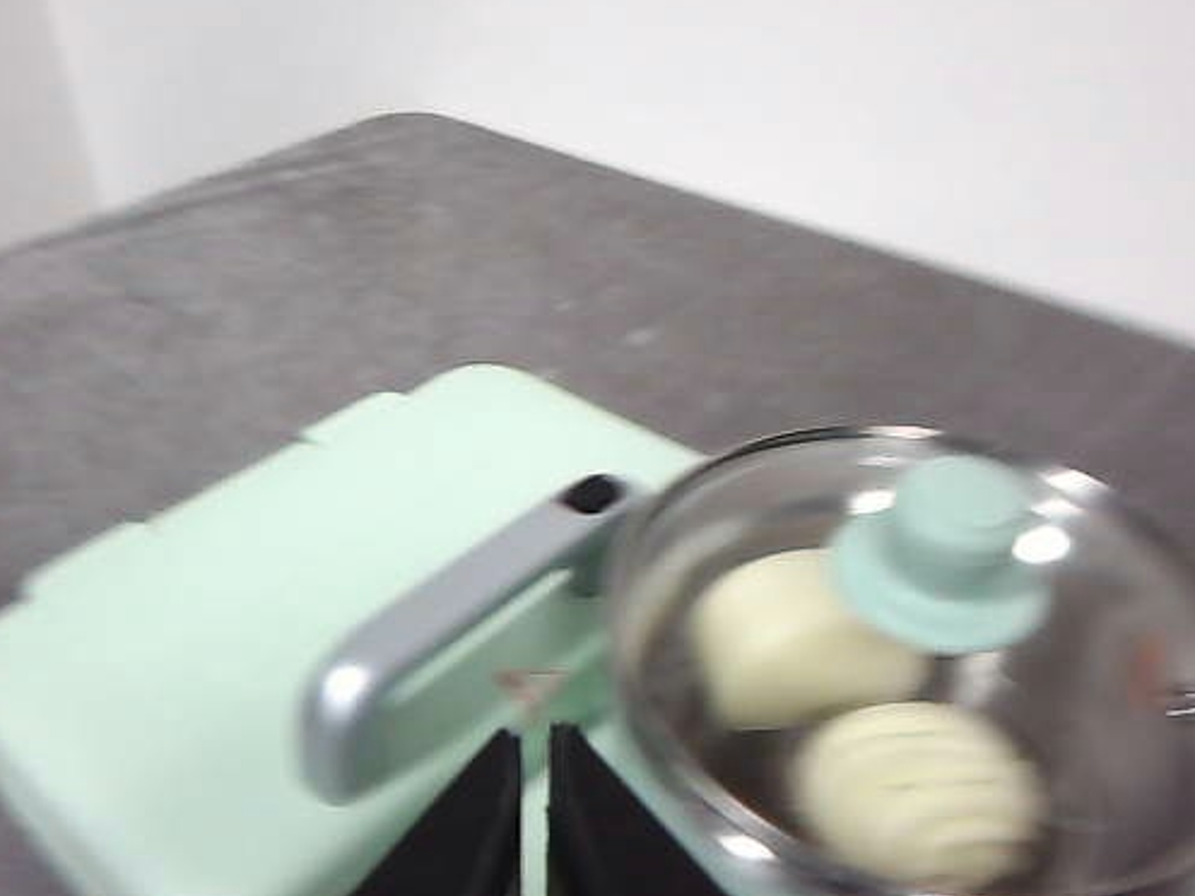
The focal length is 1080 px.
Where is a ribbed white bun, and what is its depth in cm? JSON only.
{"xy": [921, 793], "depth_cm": 26.2}
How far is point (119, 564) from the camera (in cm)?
39.0
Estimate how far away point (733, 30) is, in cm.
75.4
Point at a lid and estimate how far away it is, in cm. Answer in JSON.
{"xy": [1090, 728], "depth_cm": 28.8}
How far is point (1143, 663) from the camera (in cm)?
27.9
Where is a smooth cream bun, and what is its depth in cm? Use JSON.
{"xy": [781, 639], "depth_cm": 30.3}
